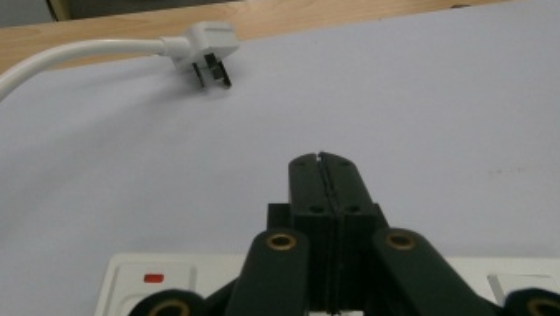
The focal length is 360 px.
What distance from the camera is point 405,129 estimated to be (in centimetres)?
23.4

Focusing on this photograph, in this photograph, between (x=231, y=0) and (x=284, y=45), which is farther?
(x=231, y=0)

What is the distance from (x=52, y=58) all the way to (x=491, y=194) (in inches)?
9.33

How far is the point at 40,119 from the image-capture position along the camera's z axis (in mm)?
206

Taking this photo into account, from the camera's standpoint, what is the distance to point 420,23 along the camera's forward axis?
32.7 centimetres

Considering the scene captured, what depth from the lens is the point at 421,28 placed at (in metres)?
0.321

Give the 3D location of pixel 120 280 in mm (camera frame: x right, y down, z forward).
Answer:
(-57, 44, 128)

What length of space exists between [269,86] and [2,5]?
125.9cm

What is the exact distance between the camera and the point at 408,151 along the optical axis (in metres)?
0.222

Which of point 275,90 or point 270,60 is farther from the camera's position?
point 270,60

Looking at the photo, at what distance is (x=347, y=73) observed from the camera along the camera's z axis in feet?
0.873

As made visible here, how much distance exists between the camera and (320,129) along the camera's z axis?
22.6cm

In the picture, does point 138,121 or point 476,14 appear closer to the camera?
point 138,121

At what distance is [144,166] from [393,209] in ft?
0.445

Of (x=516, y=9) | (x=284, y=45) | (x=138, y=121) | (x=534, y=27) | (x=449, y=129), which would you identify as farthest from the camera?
(x=516, y=9)

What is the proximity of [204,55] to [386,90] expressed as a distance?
12.9 cm

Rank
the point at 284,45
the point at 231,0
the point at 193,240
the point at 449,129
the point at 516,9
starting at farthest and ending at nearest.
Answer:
the point at 231,0
the point at 516,9
the point at 284,45
the point at 449,129
the point at 193,240

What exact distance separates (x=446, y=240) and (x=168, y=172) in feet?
0.491

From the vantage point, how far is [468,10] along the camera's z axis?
1.166 ft

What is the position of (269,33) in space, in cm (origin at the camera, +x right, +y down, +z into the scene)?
(-1.0, -11.2, 32.6)

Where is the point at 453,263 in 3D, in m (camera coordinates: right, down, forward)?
(0.072, 0.044, 0.148)

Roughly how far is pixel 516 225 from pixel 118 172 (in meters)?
0.216

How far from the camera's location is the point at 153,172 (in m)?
0.191
